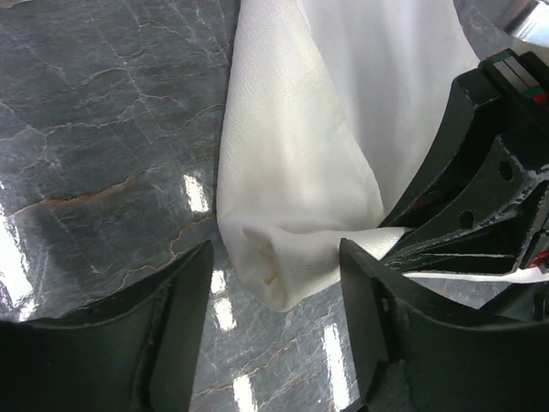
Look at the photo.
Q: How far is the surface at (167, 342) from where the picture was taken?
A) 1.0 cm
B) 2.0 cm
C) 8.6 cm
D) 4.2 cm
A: C) 8.6 cm
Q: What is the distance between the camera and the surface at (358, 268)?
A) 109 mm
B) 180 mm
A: A) 109 mm
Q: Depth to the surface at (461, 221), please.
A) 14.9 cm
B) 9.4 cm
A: A) 14.9 cm
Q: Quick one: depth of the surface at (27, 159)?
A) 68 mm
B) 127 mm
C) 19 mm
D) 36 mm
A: B) 127 mm
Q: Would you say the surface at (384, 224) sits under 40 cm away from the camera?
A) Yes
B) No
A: A) Yes
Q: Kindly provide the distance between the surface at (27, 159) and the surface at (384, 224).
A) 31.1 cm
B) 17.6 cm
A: B) 17.6 cm
